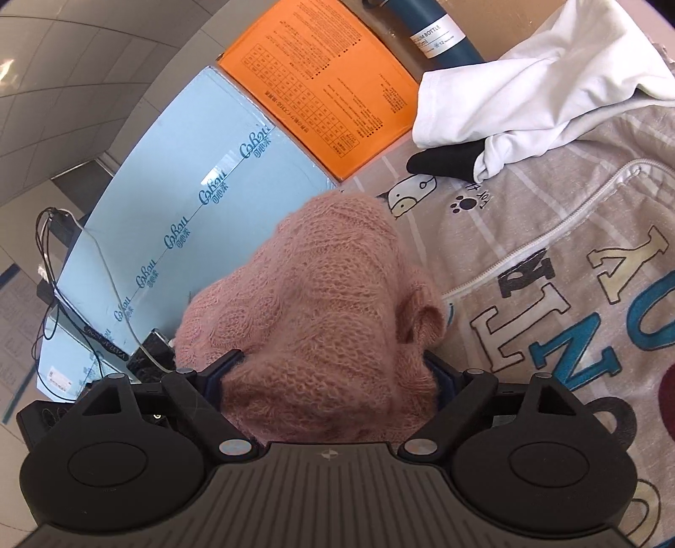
the spot at (238, 437) distance to camera ... 0.06 metres
estimated depth of the spot at (465, 182) ... 0.23 metres
the spot at (539, 109) ↔ the spot at (412, 44) distance ... 0.29 metres
the spot at (554, 186) camera depth ... 0.15 metres
the spot at (189, 99) depth (from camera) ... 0.35 metres
the spot at (362, 89) distance from lens ... 0.40 metres
farther from camera (the spot at (539, 109) vs the spot at (412, 44)) ... the spot at (412, 44)
